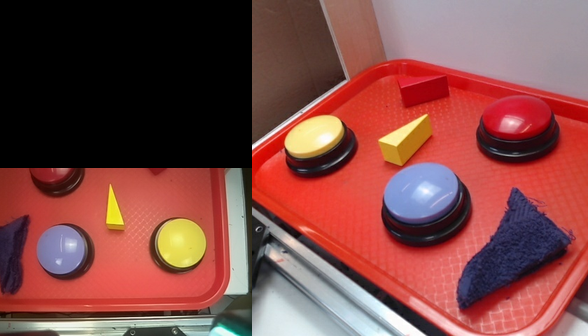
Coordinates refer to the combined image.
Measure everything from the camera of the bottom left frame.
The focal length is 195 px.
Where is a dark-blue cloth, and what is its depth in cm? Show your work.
Position in the image: (9, 250)
Edge pixels: (0, 289), (8, 223)
Size in pixels = sqrt((8 - 0)^2 + (289 - 223)^2) = 66 px
True size ≈ 10.5 cm
Depth = focal length * true size / size in pixels = 195 * 10.5 / 66 = 31.0 cm
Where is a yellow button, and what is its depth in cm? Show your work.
Position in the image: (179, 244)
Edge pixels: (156, 236), (205, 249)
Size in pixels = sqrt((205 - 156)^2 + (249 - 236)^2) = 51 px
True size ≈ 7.4 cm
Depth = focal length * true size / size in pixels = 195 * 7.4 / 51 = 28.3 cm
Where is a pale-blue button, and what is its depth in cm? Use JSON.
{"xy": [64, 250], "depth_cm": 27.5}
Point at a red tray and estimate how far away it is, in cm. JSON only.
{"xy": [137, 297], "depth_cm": 30.4}
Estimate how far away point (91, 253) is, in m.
0.297
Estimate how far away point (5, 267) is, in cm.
29.3
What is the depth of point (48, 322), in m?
0.290
